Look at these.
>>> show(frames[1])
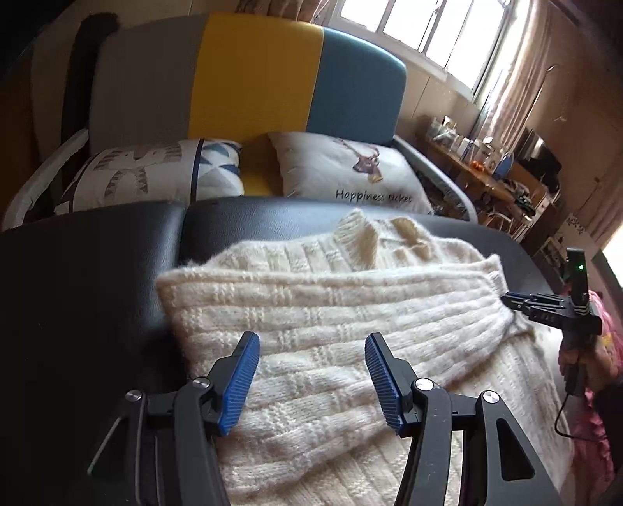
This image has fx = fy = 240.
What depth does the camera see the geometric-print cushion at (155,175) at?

40.5 cm, roughly.

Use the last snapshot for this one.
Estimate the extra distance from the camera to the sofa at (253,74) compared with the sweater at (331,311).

Around 34.2 cm, I think.

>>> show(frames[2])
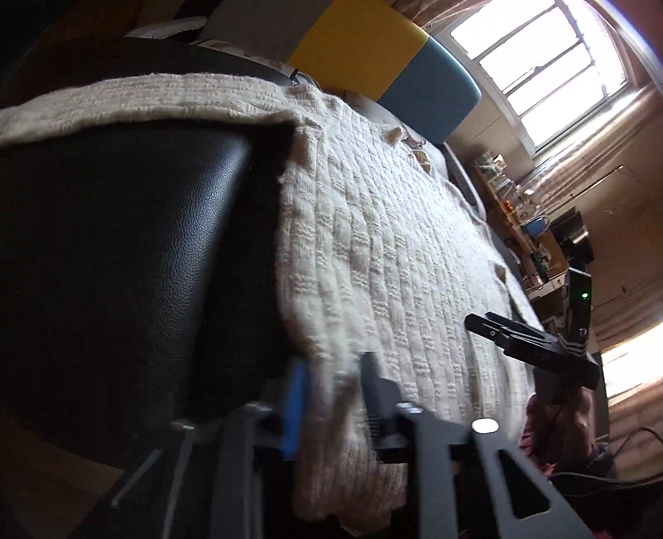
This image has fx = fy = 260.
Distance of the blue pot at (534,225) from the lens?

Around 145.7 cm.

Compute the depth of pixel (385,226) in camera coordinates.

It's 21.0 cm away.

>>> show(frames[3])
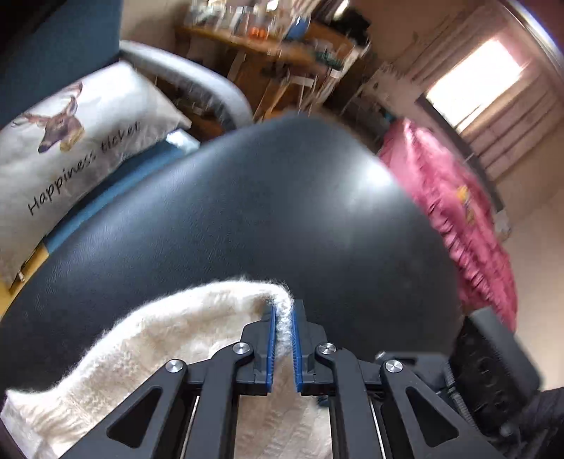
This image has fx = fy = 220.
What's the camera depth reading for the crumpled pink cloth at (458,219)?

67.8 cm from the camera.

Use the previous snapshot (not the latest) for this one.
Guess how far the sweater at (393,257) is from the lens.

Roughly 19.8 cm from the viewpoint.

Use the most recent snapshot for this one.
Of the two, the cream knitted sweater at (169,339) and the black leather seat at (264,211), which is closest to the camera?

The cream knitted sweater is closest.

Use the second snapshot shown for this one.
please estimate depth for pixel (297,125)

19.0 cm or so.

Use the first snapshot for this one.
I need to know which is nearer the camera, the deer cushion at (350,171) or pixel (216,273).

Should be pixel (216,273).

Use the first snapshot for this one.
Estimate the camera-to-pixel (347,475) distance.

10.3 cm, roughly.

